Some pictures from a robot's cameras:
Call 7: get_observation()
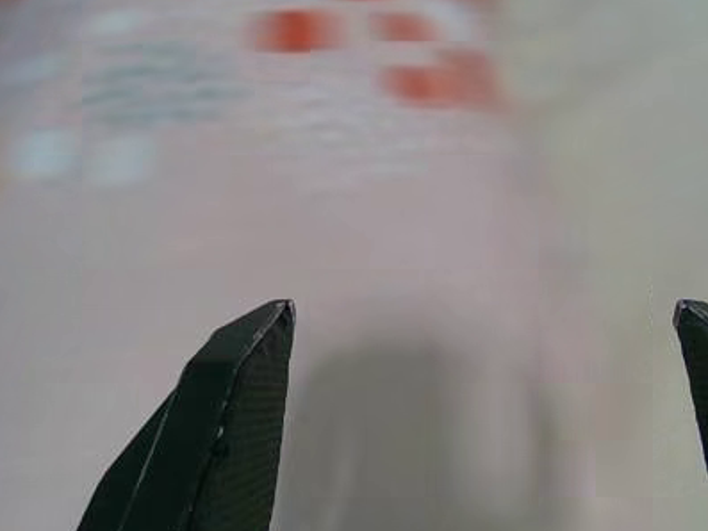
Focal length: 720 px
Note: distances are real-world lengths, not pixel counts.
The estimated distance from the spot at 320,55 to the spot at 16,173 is 12.2 cm.
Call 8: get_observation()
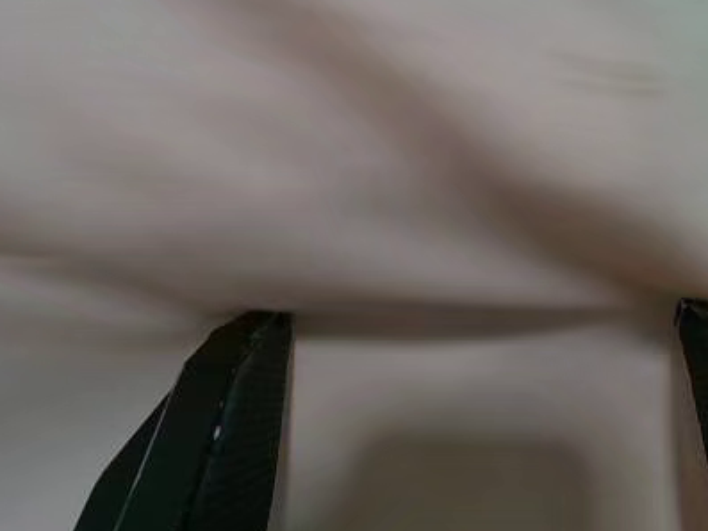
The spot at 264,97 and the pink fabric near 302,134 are 0.6 cm apart.
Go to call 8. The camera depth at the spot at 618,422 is 10.3 cm.
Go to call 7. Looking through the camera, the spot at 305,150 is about 26.8 cm away.
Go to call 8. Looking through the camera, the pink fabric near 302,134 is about 8.5 cm away.
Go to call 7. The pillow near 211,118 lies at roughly 27.7 cm from the camera.
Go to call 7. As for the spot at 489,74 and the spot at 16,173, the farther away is the spot at 489,74.
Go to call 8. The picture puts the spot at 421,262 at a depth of 9.3 cm.
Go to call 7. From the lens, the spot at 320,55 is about 29.3 cm away.
